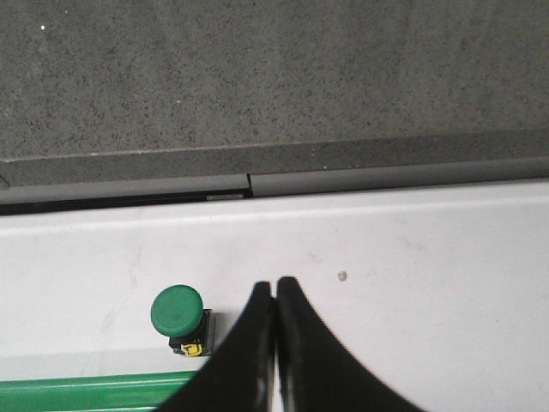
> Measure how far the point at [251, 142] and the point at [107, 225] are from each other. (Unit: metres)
0.189 metres.
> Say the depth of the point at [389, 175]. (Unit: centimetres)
43.3 centimetres.
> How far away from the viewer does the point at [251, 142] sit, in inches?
14.5 inches.
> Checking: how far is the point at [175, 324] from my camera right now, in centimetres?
30.2 centimetres.
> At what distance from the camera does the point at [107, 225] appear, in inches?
17.5 inches.
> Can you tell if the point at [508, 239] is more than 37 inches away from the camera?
No.
